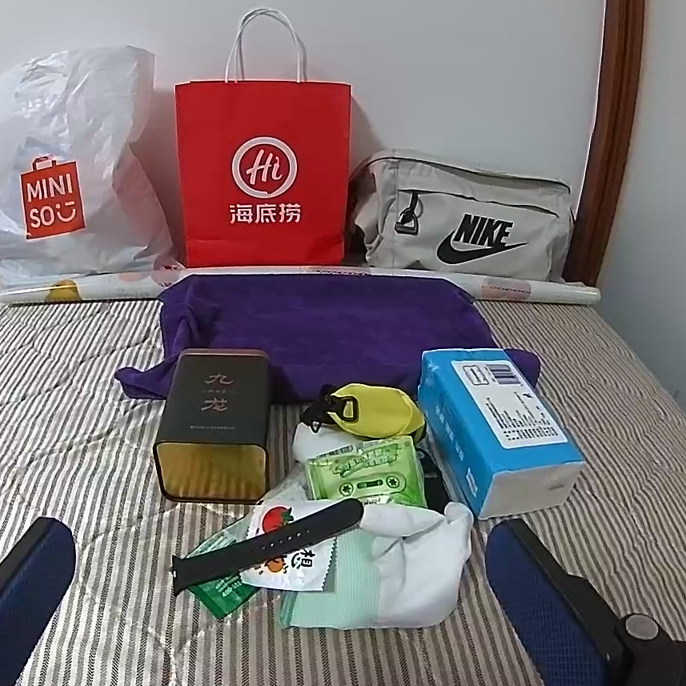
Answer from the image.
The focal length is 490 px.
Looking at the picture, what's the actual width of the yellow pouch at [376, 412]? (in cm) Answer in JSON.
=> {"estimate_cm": 4}
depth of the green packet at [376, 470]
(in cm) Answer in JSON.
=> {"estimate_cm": 31}
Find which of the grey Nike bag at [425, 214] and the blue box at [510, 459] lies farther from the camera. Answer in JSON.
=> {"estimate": "grey Nike bag"}
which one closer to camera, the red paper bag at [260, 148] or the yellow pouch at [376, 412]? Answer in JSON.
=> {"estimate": "yellow pouch"}
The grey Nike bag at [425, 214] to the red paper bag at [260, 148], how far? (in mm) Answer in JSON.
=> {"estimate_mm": 243}
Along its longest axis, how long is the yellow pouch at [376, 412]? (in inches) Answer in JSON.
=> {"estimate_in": 3}
